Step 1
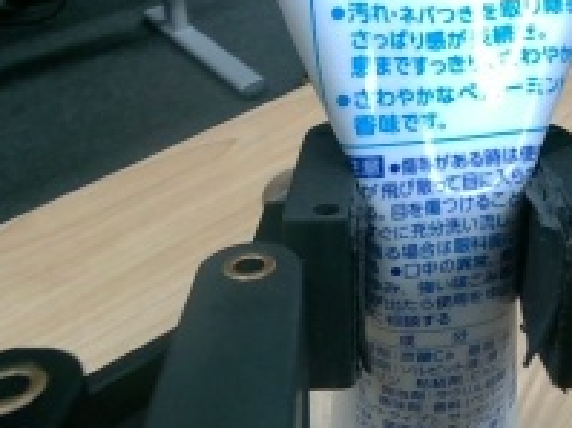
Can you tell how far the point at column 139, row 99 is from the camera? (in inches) 56.9
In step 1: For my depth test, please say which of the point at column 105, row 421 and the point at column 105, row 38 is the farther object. point at column 105, row 38
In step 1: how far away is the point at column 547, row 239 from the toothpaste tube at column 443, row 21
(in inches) 1.3
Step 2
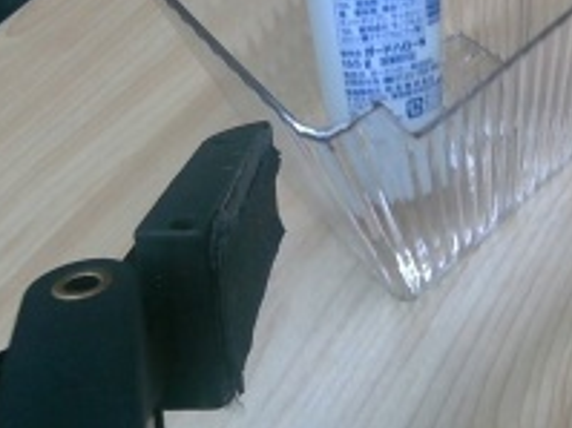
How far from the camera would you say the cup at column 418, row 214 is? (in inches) 6.5
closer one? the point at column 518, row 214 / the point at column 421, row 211 point at column 421, row 211
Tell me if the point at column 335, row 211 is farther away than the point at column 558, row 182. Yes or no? no
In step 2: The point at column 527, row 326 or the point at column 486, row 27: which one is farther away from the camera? point at column 486, row 27
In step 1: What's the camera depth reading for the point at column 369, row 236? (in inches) 3.6
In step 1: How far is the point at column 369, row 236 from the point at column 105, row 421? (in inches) 1.6
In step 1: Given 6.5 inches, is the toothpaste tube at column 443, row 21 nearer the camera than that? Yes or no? yes
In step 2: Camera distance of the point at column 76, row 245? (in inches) 10.5
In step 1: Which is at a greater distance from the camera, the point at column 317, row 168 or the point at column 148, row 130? point at column 148, row 130
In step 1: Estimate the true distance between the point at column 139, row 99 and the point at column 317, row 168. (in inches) 55.6
